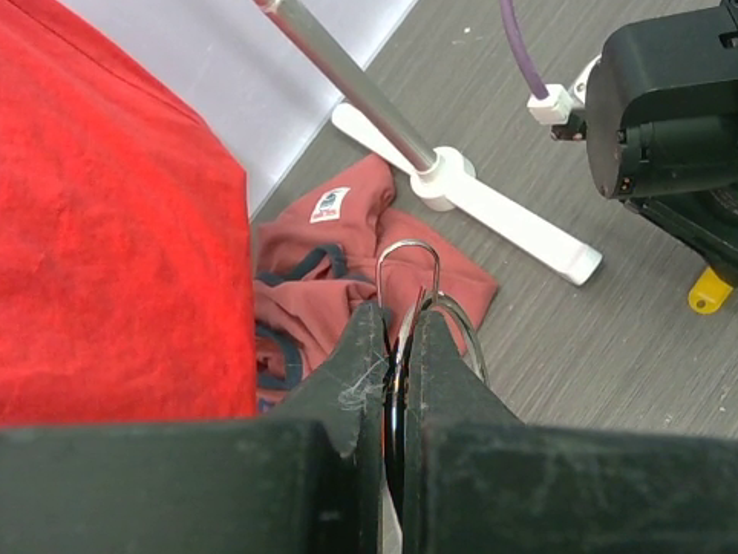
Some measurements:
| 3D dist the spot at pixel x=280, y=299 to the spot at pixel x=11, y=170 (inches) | 9 |
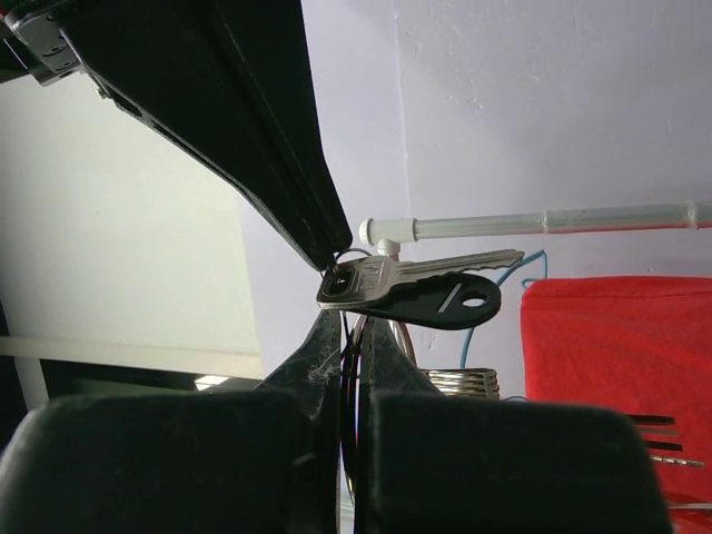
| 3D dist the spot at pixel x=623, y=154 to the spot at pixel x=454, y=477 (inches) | 27 |
